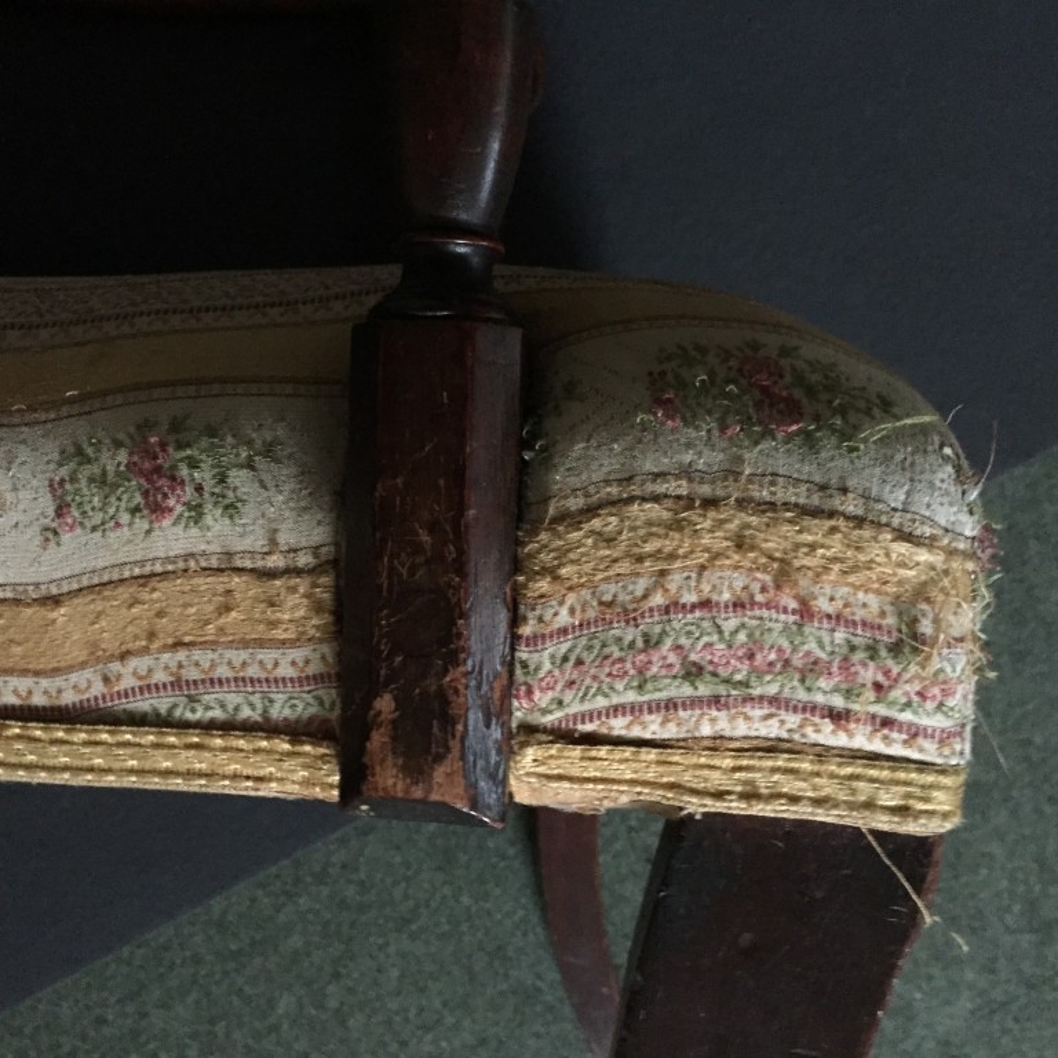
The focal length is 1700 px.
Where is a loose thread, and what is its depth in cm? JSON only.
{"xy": [912, 893], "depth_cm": 41.3}
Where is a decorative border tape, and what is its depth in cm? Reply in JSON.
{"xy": [739, 785], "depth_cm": 40.8}
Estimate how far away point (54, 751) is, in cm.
43.4
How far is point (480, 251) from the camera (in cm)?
38.9
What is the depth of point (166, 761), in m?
0.431
